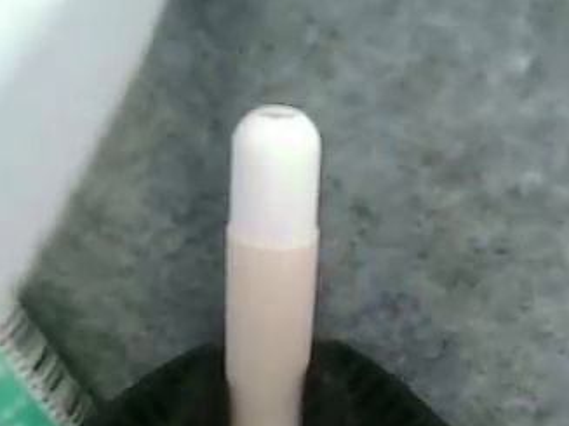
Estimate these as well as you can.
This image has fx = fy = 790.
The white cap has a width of 1 cm.
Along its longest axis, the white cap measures 2 cm.
